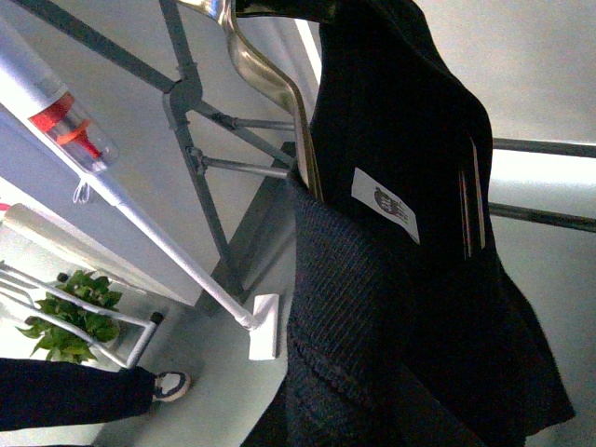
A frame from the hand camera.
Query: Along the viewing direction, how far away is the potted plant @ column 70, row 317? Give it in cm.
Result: 131.4 cm
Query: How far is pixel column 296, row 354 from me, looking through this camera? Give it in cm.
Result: 6.5 cm
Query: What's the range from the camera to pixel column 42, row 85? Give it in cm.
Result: 62.6 cm
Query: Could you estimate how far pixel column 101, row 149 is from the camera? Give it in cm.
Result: 73.9 cm
